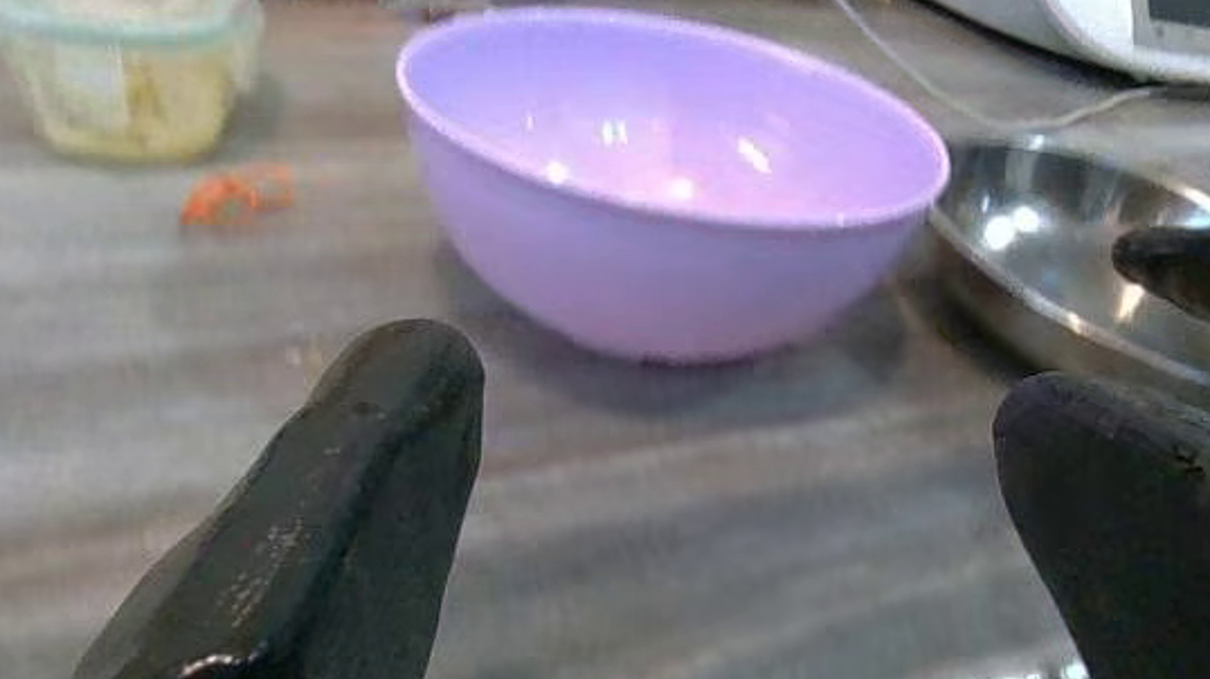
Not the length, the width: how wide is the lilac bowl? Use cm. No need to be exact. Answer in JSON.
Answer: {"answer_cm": 12}
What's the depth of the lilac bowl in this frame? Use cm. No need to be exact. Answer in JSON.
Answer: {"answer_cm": 30}
